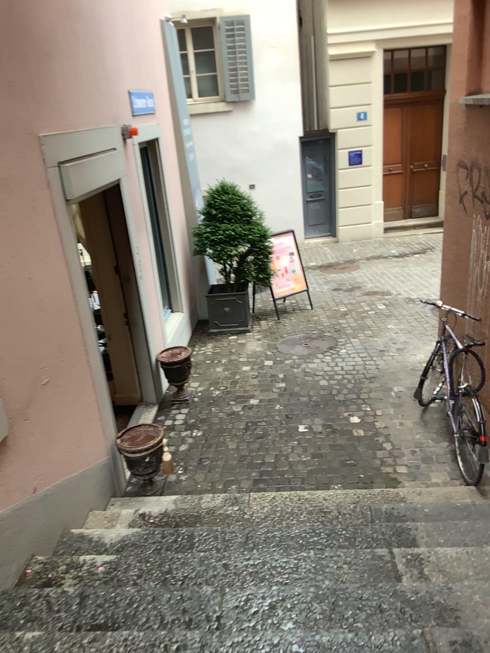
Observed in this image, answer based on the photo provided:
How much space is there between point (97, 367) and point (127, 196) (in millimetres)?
1699

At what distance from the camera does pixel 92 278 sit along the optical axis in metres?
4.85

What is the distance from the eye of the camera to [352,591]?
2150 millimetres

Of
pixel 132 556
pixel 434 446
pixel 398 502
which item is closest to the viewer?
pixel 132 556

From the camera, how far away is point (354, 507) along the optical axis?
3277 mm

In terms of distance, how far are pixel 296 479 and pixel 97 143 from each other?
111 inches

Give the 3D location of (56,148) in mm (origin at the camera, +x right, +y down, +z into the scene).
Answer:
(-1119, -1022, 3223)

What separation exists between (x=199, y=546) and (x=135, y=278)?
8.87 feet

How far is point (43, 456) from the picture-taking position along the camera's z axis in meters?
2.87

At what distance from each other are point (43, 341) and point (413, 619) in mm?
2189

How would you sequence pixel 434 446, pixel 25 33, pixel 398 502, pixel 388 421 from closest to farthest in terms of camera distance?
pixel 25 33 → pixel 398 502 → pixel 434 446 → pixel 388 421

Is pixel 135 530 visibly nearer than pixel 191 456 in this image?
Yes

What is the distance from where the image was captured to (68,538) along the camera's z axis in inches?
118

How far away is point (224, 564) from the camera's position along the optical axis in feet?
8.16

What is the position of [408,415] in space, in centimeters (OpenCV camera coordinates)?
(145, 85, 476)

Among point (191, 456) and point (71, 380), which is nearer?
point (71, 380)

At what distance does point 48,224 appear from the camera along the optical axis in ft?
10.1

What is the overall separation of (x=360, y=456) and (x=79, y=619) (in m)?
2.63

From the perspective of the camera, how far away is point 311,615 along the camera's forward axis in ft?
6.43

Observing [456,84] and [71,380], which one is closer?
[71,380]

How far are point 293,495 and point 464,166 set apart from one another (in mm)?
2889

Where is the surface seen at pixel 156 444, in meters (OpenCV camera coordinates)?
(-0.67, 0.94, 4.09)

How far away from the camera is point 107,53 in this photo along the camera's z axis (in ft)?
14.3
